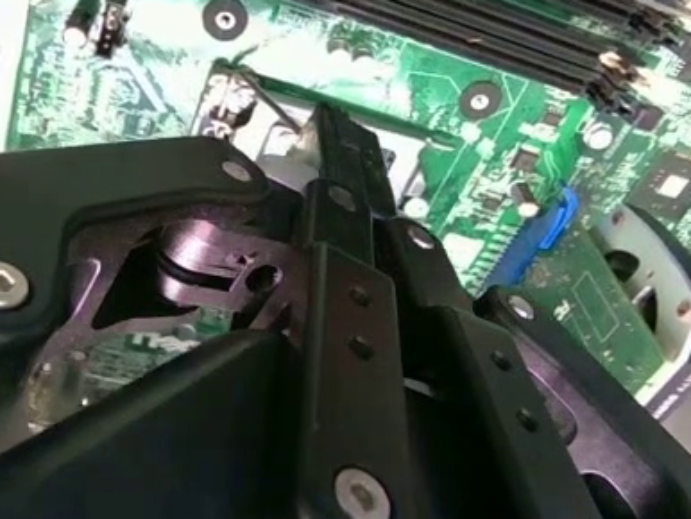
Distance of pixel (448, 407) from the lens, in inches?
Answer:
3.9 inches.
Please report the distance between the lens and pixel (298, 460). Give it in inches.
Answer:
Approximately 2.8 inches.
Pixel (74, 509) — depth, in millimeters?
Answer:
Its depth is about 61 millimeters.
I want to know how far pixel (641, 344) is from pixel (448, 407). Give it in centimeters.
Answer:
I'd say 9.9 centimeters.
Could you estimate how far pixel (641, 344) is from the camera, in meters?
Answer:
About 0.179 meters from the camera.
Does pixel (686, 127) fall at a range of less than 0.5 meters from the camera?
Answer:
yes
